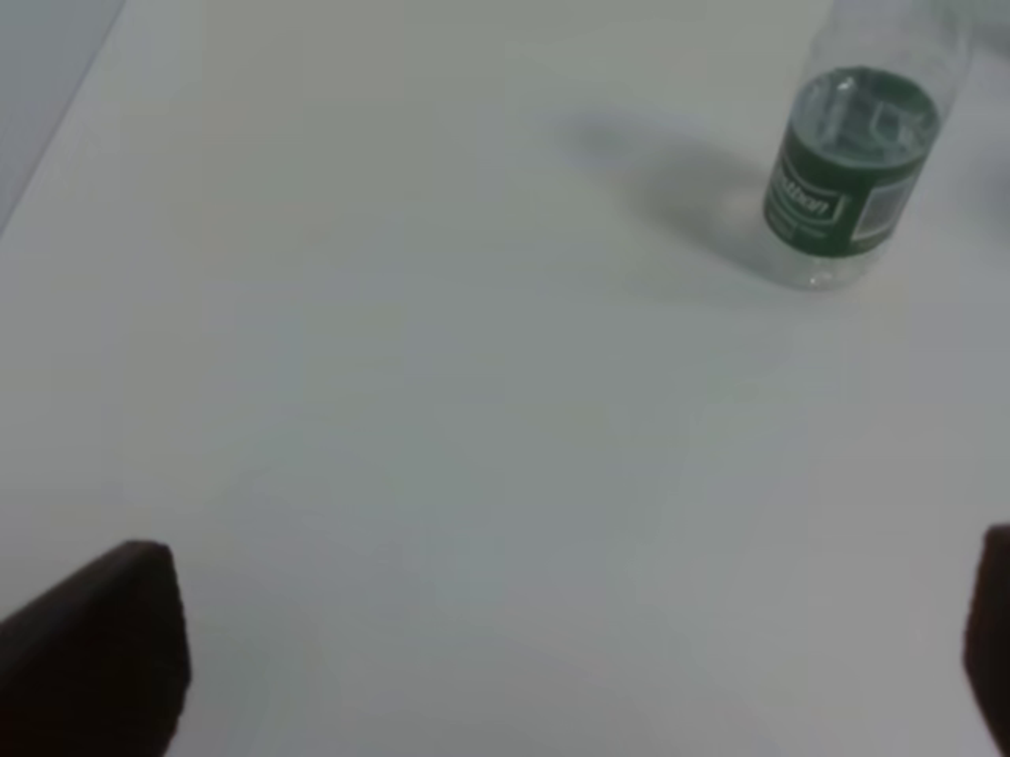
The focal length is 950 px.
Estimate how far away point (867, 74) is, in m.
0.37
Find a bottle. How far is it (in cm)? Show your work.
Position in the image: (889, 59)
Edge pixels: (790, 114), (926, 157)
Apparent span = sqrt((926 - 790)^2 + (157 - 114)^2) = 143 px
Physical span: about 5.6 cm
Depth = focal length * physical span / apparent span = 950 * 5.6 / 143 = 37.2 cm
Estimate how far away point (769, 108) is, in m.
0.54
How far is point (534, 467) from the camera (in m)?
0.41
